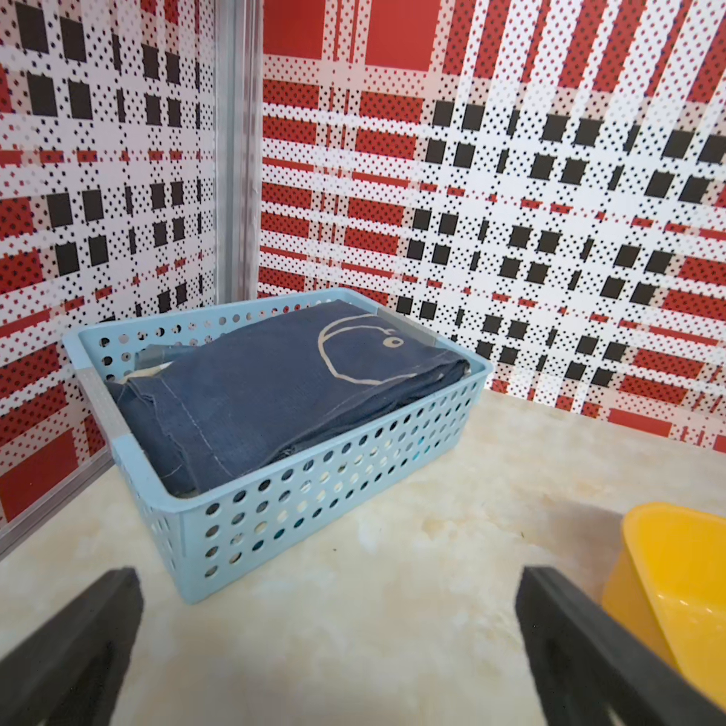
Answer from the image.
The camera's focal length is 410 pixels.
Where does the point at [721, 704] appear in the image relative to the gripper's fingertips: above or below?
below

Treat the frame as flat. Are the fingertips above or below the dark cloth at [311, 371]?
below

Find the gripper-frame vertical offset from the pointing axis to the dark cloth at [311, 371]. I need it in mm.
63 millimeters down

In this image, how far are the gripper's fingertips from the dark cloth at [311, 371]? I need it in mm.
224 millimeters

